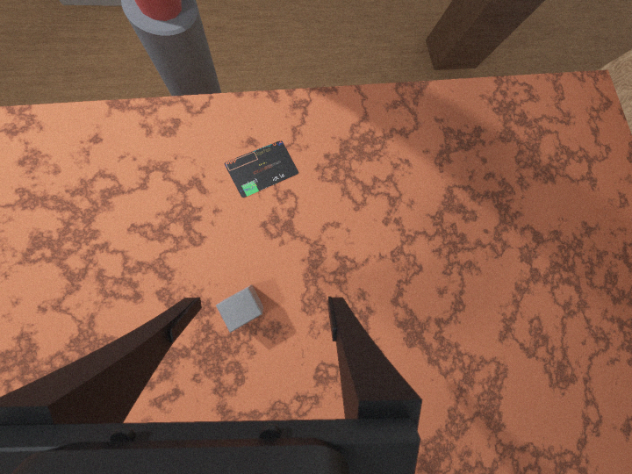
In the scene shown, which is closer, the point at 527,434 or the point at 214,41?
the point at 527,434

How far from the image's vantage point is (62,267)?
25.9cm

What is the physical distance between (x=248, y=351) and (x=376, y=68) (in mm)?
1597

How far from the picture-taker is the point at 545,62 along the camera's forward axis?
1.625m

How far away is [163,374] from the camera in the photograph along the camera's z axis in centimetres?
26.4

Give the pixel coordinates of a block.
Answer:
(240, 308)

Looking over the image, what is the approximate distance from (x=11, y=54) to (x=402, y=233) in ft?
5.746

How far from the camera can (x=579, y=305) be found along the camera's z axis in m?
0.390

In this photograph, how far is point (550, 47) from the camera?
1656 mm

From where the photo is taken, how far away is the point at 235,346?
28.2 cm

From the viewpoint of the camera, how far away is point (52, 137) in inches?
10.79

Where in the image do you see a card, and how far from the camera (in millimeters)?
(261, 168), 316 millimeters

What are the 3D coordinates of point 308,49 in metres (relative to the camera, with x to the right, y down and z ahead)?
(-0.041, -1.030, 1.276)

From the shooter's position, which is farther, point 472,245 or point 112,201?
point 472,245

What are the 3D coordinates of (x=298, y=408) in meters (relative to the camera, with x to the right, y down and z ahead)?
(-0.021, 0.211, 0.286)

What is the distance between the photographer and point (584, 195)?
42.6 cm

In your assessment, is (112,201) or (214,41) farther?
(214,41)

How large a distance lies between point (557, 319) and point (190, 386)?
550 millimetres

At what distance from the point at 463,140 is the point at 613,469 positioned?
1.850ft
